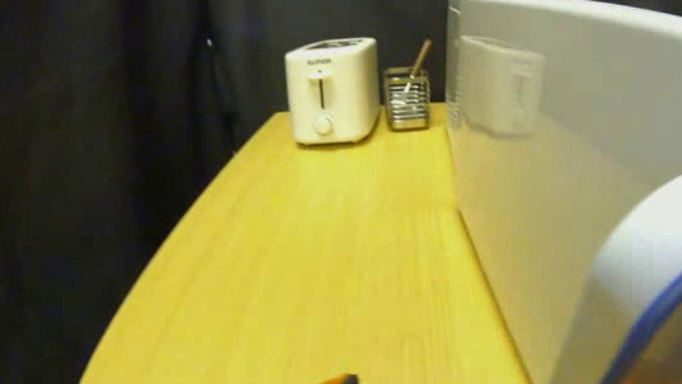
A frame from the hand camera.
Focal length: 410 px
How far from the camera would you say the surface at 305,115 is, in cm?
57.8 centimetres
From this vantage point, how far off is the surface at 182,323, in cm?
30.4 centimetres
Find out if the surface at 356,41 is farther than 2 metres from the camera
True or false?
false
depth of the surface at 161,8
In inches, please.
24.5 inches
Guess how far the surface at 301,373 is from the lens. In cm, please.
24.7 centimetres
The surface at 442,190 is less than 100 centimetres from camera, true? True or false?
true
